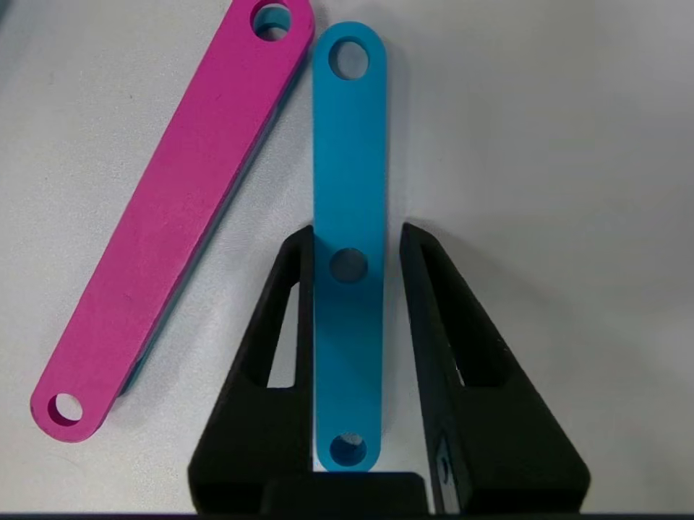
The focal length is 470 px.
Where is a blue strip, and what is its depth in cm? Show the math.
Location: (350, 159)
Opposite edges: (315, 246), (385, 246)
Size in pixels = 385 - 315 = 70 px
Actual size ≈ 1.8 cm
Distance from the camera = focal length * actual size / size in pixels = 470 * 1.8 / 70 = 12.1 cm
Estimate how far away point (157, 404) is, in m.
0.134
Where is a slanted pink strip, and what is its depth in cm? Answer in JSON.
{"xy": [173, 224], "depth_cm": 11.7}
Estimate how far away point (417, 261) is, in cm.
10.7
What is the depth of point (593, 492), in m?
0.135
